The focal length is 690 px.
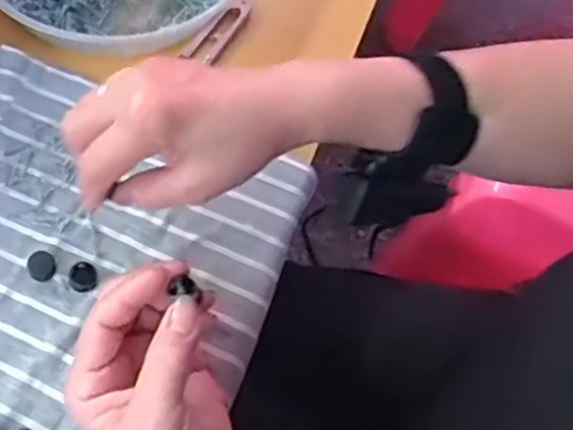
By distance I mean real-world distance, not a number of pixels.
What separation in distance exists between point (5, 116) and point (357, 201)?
23.8 cm

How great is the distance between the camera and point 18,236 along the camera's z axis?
414 millimetres

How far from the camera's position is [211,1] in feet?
1.69

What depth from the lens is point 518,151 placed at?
0.43 metres

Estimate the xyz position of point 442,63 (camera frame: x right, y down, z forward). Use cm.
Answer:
(8.3, -8.5, 40.6)

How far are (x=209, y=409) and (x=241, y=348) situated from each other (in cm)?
5.3

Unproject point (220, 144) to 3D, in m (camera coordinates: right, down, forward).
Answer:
(-0.033, -0.035, 0.343)

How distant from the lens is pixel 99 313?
0.35m

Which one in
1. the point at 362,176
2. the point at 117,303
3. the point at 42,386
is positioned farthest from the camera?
the point at 362,176

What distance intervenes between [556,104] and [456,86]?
5.0cm

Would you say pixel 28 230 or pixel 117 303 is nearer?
pixel 117 303

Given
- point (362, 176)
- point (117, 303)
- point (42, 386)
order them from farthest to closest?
point (362, 176)
point (42, 386)
point (117, 303)

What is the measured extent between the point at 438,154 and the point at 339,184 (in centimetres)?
5.7

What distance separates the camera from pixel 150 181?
0.36 meters

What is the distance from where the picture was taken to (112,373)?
350 mm

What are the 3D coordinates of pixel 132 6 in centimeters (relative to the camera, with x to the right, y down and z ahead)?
(-11.6, -16.0, 50.6)

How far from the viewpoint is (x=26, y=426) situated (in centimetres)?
37.1

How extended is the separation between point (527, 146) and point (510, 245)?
0.575 feet

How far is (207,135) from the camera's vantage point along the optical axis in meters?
0.34

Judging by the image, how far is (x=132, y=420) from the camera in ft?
1.10

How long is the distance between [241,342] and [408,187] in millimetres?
133
